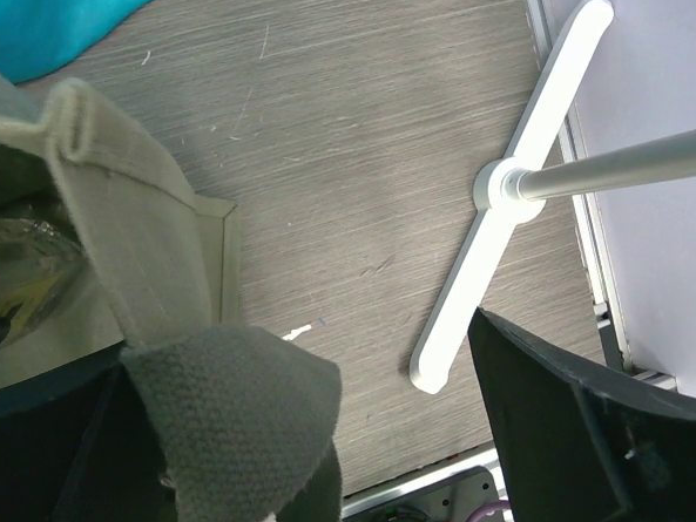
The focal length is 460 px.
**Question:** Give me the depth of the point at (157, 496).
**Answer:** Roughly 11 centimetres from the viewpoint.

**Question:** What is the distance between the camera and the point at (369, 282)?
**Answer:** I'd estimate 39 centimetres.

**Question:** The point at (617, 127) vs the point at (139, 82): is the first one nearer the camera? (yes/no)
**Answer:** no

